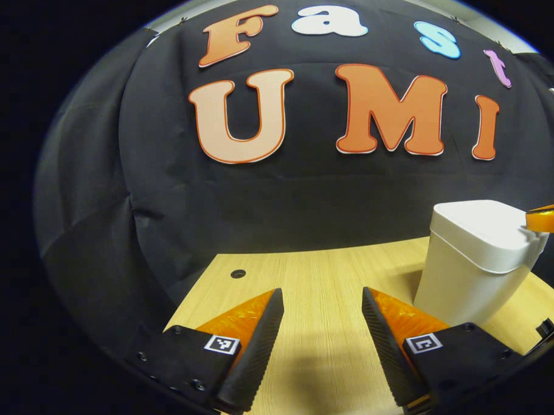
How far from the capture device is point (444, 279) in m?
0.238

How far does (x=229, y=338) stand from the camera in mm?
74

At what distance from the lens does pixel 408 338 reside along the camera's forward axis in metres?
0.055

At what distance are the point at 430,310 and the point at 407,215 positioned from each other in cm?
42.2

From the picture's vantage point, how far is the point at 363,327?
352mm

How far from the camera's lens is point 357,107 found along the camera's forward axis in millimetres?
454

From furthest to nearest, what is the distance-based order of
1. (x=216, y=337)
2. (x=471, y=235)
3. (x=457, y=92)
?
1. (x=457, y=92)
2. (x=471, y=235)
3. (x=216, y=337)

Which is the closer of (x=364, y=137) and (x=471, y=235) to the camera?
(x=471, y=235)

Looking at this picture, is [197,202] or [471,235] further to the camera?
[197,202]

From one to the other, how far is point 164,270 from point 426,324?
79.6 cm

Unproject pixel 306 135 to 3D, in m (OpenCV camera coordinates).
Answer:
(0.075, -0.232, 0.518)

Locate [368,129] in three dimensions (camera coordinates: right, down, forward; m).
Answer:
(0.254, -0.262, 0.481)

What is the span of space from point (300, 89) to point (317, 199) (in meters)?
0.391

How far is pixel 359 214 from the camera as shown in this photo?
61.6 cm

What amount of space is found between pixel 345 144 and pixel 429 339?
0.558 m

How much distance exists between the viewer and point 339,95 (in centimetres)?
44.9

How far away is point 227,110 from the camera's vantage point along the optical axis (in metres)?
0.510

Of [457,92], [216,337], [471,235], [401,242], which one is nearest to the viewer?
[216,337]

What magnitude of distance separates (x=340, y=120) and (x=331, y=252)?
538 millimetres

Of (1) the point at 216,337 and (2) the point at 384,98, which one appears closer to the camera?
(1) the point at 216,337

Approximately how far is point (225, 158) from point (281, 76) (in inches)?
12.69

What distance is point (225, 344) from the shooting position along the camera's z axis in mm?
69

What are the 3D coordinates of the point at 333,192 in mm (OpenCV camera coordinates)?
(175, -55, 589)
